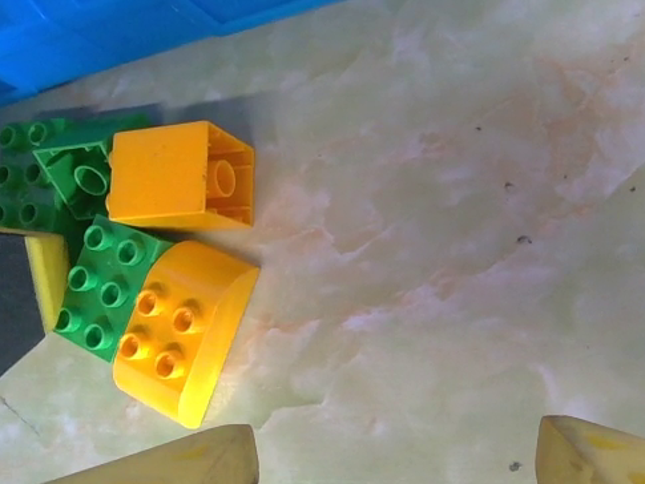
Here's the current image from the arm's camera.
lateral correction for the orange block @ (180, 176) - Left.
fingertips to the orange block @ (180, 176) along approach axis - 9.6 cm.
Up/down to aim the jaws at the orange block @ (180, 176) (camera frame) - Up.
